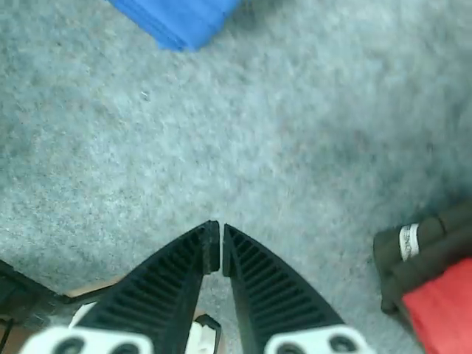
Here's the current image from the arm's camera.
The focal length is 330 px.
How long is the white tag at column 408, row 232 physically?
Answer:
1.8 cm
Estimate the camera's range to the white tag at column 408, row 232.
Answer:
19.3 cm
